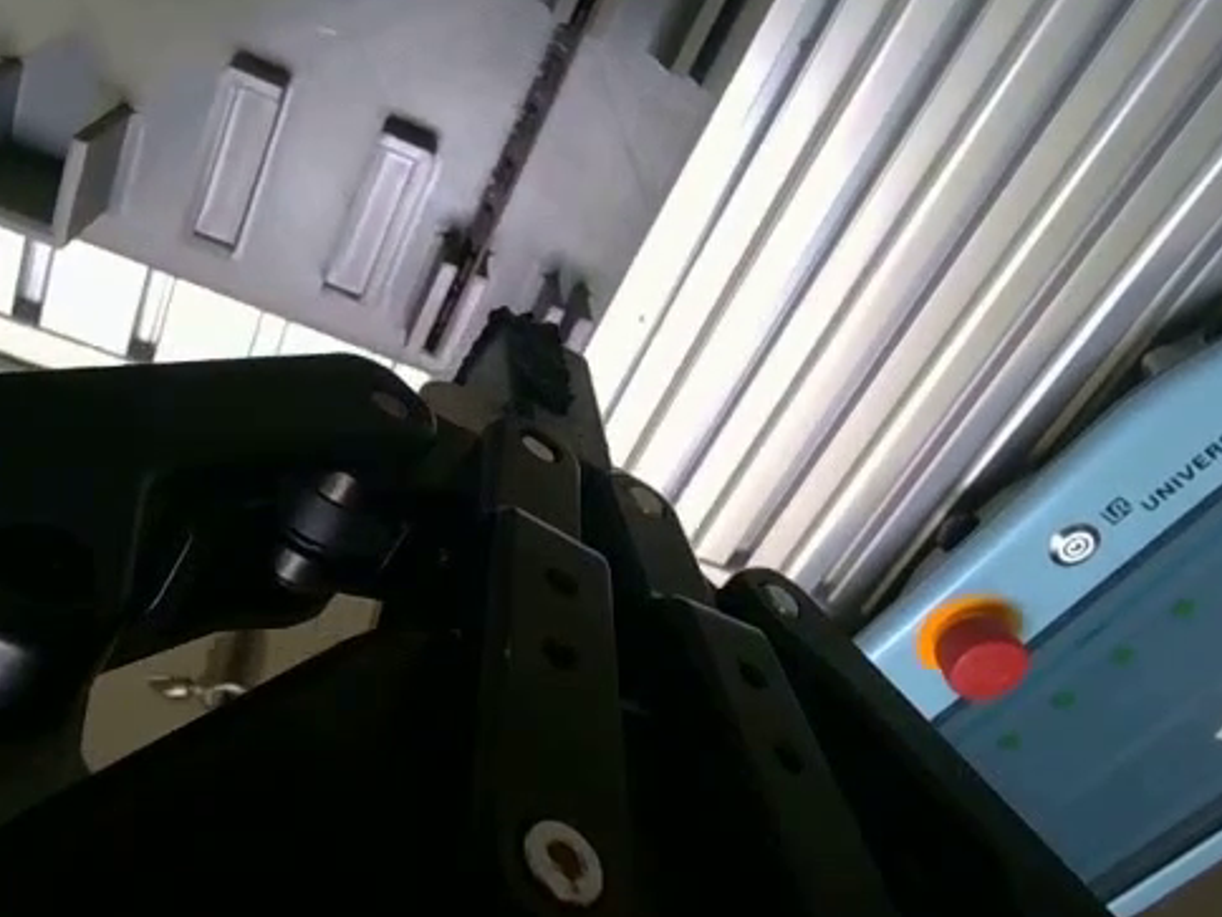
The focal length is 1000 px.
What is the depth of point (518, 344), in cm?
15.6
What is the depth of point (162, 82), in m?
0.293
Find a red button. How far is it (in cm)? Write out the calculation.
Location: (983, 655)
Edges: (957, 620), (1006, 694)
Span in the image = sqrt((1006 - 957)^2 + (694 - 620)^2) = 89 px
Real span: about 3.1 cm
Distance from the camera = focal length * real span / span in the image = 1000 * 3.1 / 89 = 34.8 cm
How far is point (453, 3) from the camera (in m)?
0.283
